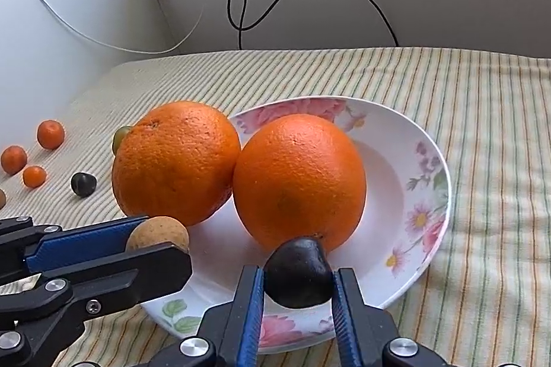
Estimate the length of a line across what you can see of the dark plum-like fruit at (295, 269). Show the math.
True size ≈ 2.3 cm
Edges: (290, 240), (303, 308)
Size in pixels = √((303 - 290)² + (308 - 240)²) = 69 px
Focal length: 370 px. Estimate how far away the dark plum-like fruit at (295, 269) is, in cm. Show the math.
Depth = focal length · true size / size in pixels = 370 · 2.3 / 69 = 12.3 cm
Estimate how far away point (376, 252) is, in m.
0.167
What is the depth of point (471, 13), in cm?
39.4
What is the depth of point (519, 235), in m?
0.169
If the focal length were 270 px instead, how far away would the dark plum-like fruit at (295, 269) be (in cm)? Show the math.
Depth = focal length · true size / size in pixels = 270 · 2.3 / 69 = 9.0 cm
